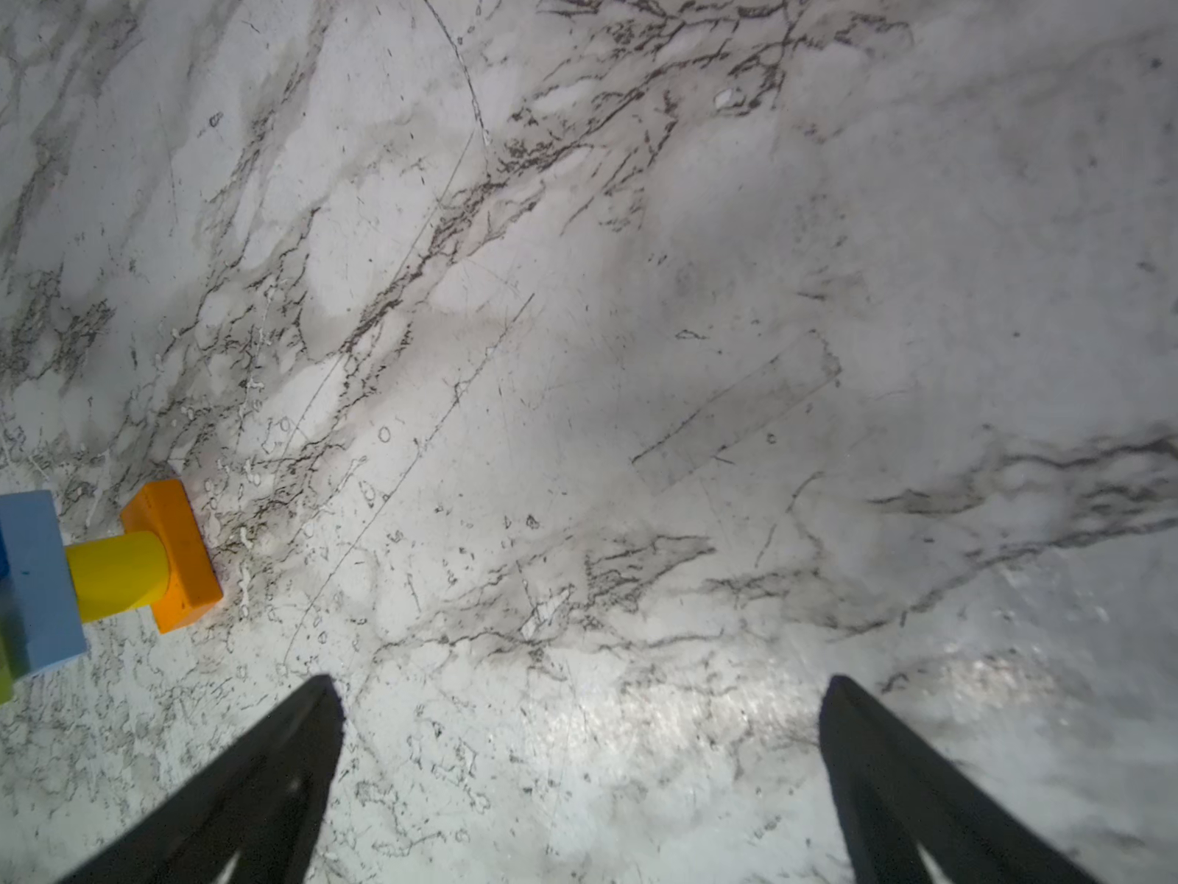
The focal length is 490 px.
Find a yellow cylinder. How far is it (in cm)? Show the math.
Pixel: (119, 569)
Edge pixels: (112, 538), (128, 609)
Size in pixels = sqrt((128 - 112)^2 + (609 - 538)^2) = 73 px
Real size ≈ 2.8 cm
Distance from the camera = focal length * real size / size in pixels = 490 * 2.8 / 73 = 18.8 cm
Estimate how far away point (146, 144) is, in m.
0.23
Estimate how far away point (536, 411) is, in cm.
15.4
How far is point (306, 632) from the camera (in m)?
0.20
